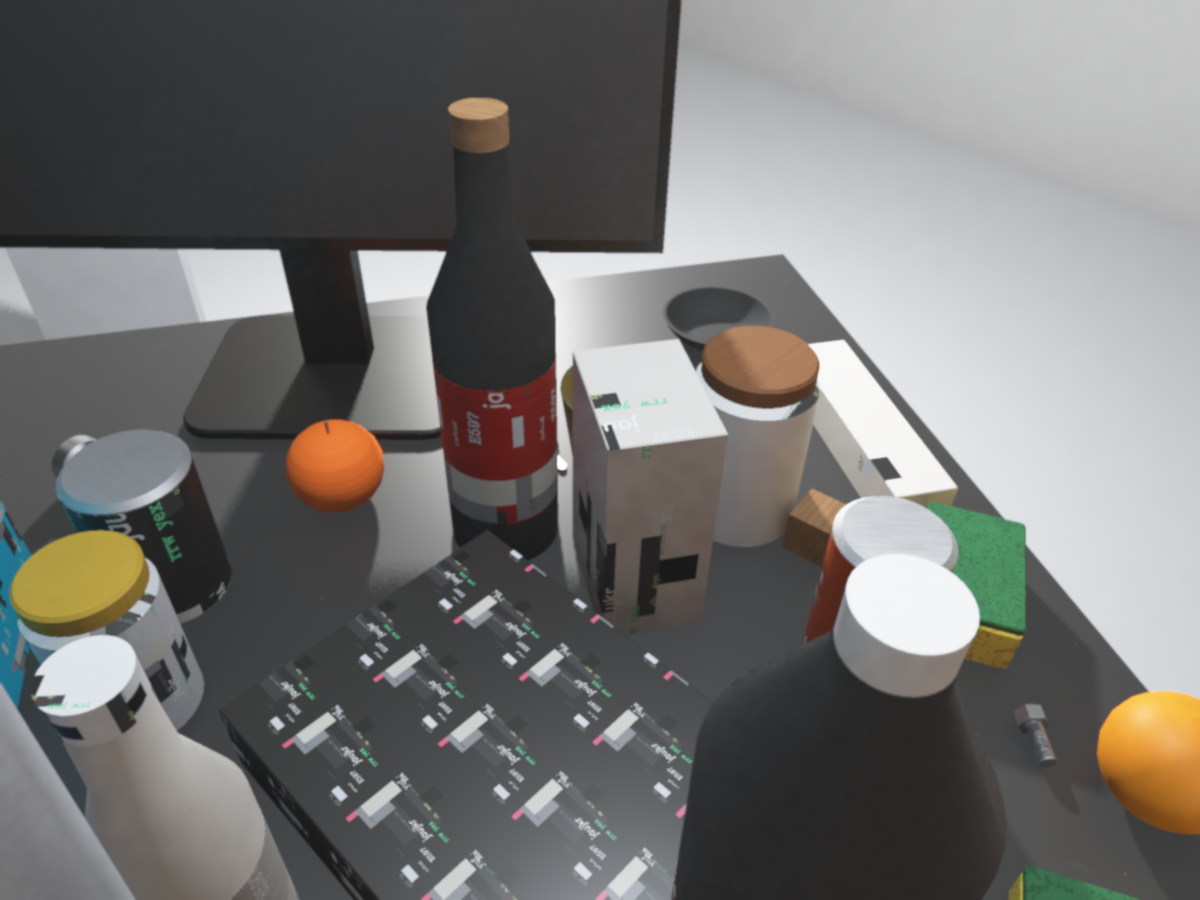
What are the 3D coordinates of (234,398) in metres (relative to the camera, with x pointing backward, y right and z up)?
(-0.755, -0.299, 0.042)

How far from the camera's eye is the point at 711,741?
0.868ft

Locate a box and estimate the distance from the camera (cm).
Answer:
(873, 434), 69.1 cm

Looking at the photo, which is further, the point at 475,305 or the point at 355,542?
the point at 355,542

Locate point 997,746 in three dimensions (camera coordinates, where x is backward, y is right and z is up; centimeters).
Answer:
(-53.6, 23.1, -17.3)

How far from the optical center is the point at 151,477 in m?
0.54

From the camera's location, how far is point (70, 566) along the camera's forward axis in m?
0.47

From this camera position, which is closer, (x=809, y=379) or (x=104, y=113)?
(x=809, y=379)

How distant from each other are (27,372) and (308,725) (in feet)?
1.67

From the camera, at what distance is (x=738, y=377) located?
1.872 ft

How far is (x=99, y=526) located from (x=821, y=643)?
1.458 ft

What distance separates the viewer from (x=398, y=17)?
1.977 ft

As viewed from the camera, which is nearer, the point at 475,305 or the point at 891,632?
the point at 891,632

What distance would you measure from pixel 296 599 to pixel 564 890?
28.5 centimetres

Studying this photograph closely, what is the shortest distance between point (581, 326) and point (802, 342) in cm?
30.6

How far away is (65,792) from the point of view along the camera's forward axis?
173mm

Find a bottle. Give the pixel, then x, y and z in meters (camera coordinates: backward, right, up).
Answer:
(155, 784), at (-0.313, -0.151, -0.114)

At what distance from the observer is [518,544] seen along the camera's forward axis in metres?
0.62

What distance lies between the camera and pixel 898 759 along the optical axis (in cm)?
22.1
